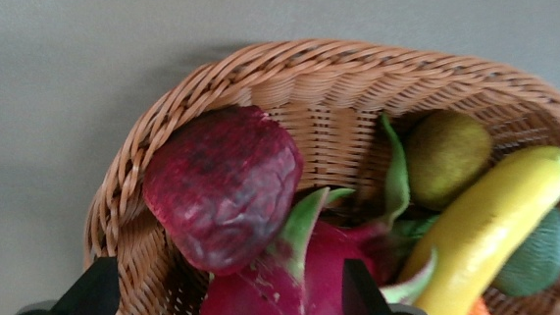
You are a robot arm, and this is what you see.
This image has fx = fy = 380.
- how much do we shift the wrist sideways to center the fingers on the dragon fruit seen at (280,299)
[centimeters]
- Right: 2.3cm
- How far must the end effector travel sideways and vertically to aim directly at the basket seen at (330,83)? [centimeters]
- Right: 5.5cm, then up: 8.8cm
- how far up or down should you move the gripper, in its own frame, to line up on the dragon fruit seen at (280,299)? [centimeters]
- Down: 1.7cm
- Based on the wrist camera, what up or down move of the end effector aligns it with the apple seen at (221,187)? [centimeters]
- Up: 4.0cm
- What's the forward offset of the dragon fruit seen at (280,299) from the fingertips along the tool axis? [centimeters]
- Roughly 1.5cm
